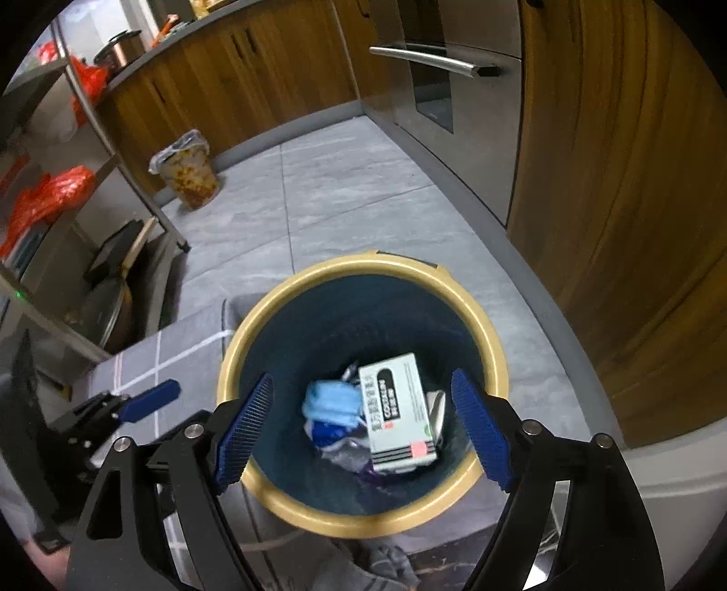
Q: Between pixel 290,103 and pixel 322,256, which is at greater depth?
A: Pixel 290,103
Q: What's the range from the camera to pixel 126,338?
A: 0.464 metres
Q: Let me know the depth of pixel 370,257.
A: 0.279 metres
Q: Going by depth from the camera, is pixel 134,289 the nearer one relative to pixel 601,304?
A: Nope
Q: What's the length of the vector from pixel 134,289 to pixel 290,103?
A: 1.010 metres
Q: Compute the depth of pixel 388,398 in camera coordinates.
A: 0.301 metres
